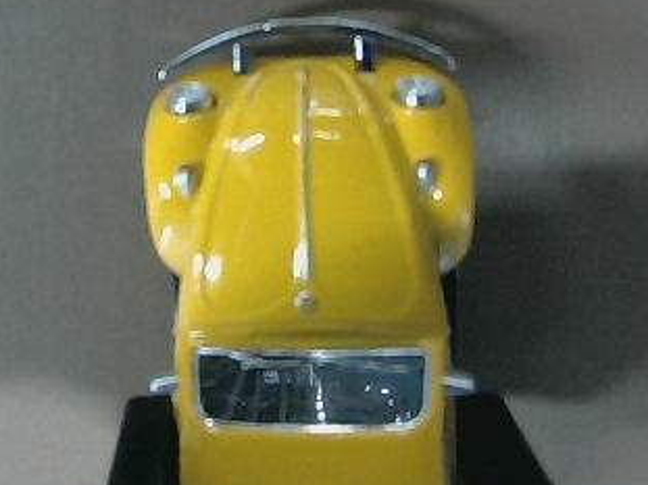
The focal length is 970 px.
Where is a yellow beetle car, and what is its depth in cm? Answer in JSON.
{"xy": [307, 150], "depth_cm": 12.9}
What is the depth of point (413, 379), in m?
0.124
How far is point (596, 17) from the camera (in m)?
0.153
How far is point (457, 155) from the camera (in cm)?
13.1
